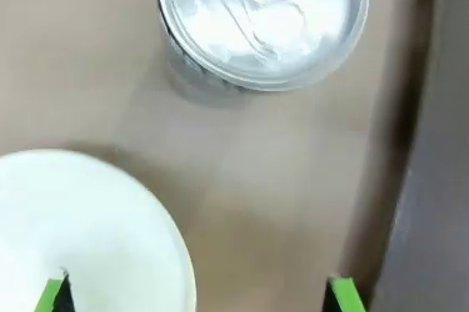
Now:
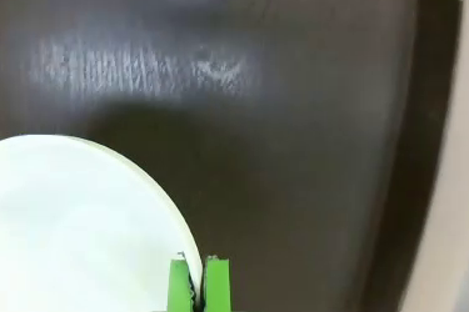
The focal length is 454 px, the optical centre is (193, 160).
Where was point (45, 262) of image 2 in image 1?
out of view
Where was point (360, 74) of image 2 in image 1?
out of view
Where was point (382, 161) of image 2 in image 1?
out of view
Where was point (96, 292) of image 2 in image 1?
out of view
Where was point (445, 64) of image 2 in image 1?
out of view
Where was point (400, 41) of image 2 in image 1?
out of view
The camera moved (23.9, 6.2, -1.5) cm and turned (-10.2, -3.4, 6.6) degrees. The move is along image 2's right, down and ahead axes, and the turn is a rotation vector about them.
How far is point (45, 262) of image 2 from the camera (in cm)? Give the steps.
In image 1: out of view, so can't triangulate
Depth ≈ 18.9 cm
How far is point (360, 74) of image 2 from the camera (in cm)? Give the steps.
In image 1: out of view, so can't triangulate
Depth ≈ 24.8 cm
